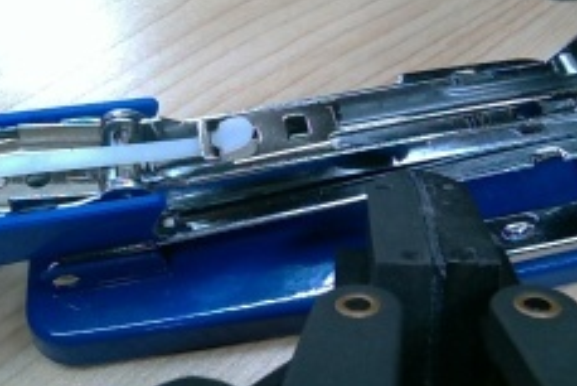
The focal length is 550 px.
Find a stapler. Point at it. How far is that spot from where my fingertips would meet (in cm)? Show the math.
Where the fingertips would meet: at (406, 222), depth ≈ 11.2 cm
Stapler: at (177, 220), depth ≈ 10.1 cm
Forward = object depth − fingertip depth = 10.1 − 11.2 = -1.1 cm
Right of the fingertips ≈ -4.3 cm
Down from the fingertips ≈ 0.0 cm
Total distance = √(forward² + right² + down²) = √((-1.1)² + (-4.3)² + 0.0²) = 4.4 cm
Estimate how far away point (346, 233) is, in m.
0.11
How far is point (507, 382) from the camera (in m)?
0.06
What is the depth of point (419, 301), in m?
0.07
